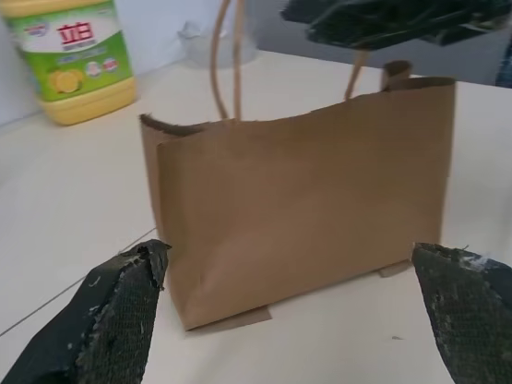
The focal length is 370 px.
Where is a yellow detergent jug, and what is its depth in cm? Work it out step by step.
Position in the image: (70, 55)
Edge pixels: (27, 64), (123, 39)
Apparent size = sqrt((123 - 27)**2 + (64 - 39)**2) = 99 px
Physical size ~ 13.5 cm
Distance = focal length * physical size / apparent size = 370 * 13.5 / 99 = 50.5 cm
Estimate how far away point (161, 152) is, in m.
0.19
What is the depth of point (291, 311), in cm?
25.1
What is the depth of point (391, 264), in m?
0.27
